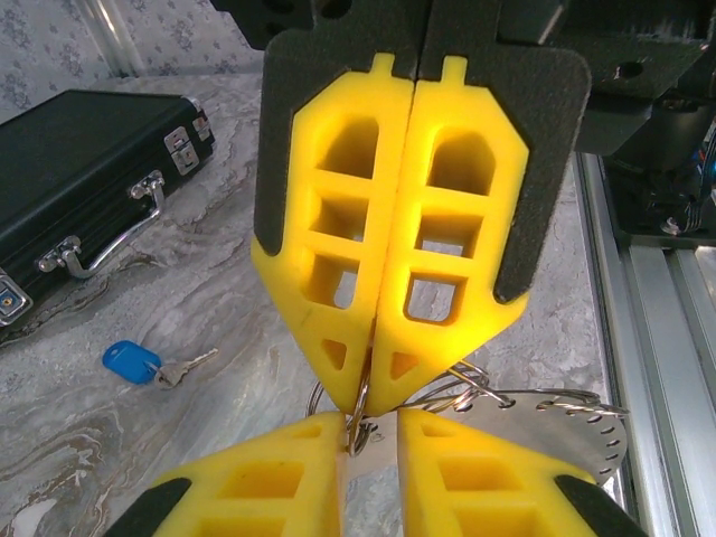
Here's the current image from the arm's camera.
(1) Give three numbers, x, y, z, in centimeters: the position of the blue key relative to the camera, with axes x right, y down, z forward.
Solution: (-15.7, 5.9, 29.0)
